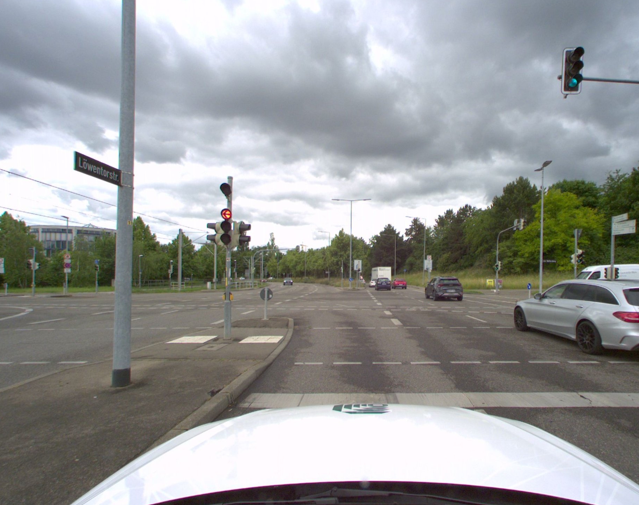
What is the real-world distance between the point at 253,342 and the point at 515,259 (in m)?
48.1

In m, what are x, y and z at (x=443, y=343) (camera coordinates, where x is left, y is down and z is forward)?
(-2.87, 2.05, 7.36)

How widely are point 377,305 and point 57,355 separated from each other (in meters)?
13.5

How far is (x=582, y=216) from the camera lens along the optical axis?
39988 millimetres

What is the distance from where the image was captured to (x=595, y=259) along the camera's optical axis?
135ft

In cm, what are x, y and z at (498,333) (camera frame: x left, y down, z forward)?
(-472, 211, 834)

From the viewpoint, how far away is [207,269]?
81472 mm

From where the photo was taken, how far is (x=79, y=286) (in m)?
49.2

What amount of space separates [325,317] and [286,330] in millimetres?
3001

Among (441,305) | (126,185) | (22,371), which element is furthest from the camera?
(441,305)

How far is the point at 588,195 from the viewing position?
53.1 m

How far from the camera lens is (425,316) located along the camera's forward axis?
490 inches

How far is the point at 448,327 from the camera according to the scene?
31.6ft

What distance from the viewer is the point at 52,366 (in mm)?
6316

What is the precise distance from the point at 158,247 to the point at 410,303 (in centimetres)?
6107

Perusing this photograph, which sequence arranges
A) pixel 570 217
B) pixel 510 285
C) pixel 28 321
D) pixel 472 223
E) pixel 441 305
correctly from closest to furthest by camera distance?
pixel 28 321 < pixel 441 305 < pixel 510 285 < pixel 570 217 < pixel 472 223

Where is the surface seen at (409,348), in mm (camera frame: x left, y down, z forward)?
(-1954, 2031, 6986)

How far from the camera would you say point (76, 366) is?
5.87 m

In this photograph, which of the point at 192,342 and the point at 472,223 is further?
the point at 472,223

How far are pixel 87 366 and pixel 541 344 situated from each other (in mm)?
8643

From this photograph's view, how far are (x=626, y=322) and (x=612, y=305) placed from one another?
482 mm

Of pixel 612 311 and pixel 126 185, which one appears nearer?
pixel 126 185

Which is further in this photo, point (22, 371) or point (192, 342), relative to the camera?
point (192, 342)
